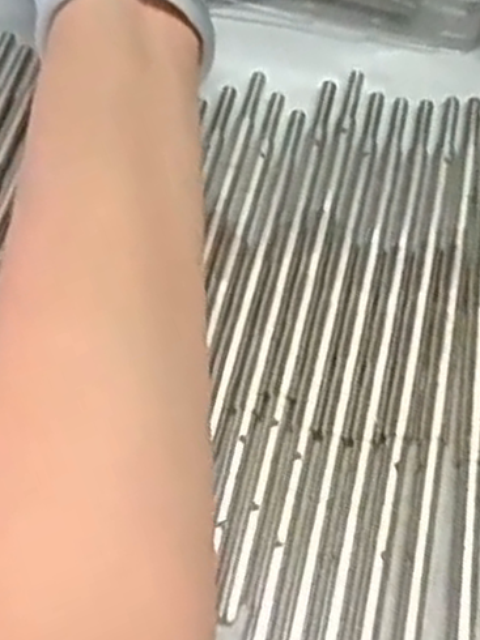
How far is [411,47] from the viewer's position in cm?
40.5

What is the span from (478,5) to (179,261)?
176 mm

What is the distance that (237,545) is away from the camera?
1.065 ft

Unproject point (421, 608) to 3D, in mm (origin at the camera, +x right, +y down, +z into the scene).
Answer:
(55, 87, 315)

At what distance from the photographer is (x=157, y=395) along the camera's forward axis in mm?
278

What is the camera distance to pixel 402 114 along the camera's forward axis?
0.39 m

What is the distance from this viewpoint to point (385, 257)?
1.196 feet

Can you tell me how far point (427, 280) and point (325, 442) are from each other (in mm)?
70

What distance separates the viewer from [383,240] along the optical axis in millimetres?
367

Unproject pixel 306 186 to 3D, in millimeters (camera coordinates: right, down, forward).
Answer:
(26, -51, 379)

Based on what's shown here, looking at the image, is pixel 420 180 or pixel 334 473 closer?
pixel 334 473

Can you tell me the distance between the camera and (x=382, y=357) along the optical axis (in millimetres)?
347

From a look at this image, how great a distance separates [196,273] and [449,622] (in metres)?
0.13

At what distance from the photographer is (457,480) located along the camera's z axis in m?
0.33

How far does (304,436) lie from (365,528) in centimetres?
3.5

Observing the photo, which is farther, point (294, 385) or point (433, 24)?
point (433, 24)

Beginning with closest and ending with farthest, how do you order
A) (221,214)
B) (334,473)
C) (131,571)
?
(131,571) → (334,473) → (221,214)

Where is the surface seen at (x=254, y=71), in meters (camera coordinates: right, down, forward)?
(0.006, -0.102, 0.402)

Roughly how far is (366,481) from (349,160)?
125 millimetres

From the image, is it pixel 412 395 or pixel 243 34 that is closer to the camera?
pixel 412 395

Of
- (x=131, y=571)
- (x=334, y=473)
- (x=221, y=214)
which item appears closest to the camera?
(x=131, y=571)

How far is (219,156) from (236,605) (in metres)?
0.17

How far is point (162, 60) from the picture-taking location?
1.065 feet
